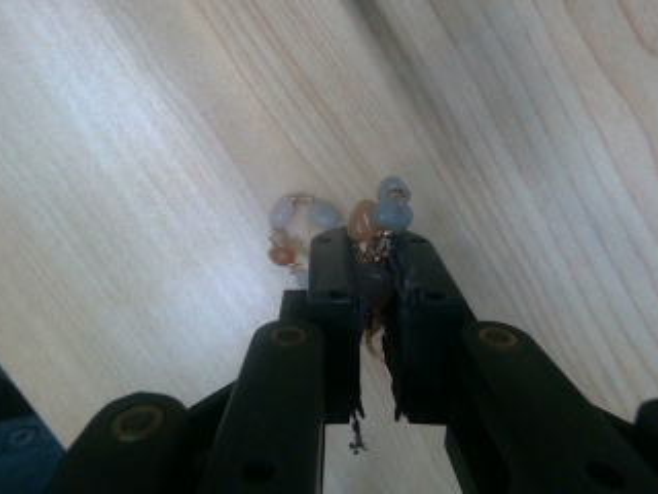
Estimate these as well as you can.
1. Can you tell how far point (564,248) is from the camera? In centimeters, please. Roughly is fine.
Point (564,248) sits about 16 cm away.
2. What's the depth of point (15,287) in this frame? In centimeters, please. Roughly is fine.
16 cm or so.
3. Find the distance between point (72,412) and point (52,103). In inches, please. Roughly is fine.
It's about 4 in.
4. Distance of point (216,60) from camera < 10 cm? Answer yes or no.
no
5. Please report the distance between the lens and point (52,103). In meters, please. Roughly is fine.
I'd say 0.15 m.
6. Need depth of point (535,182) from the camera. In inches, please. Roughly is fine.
About 6 in from the camera.
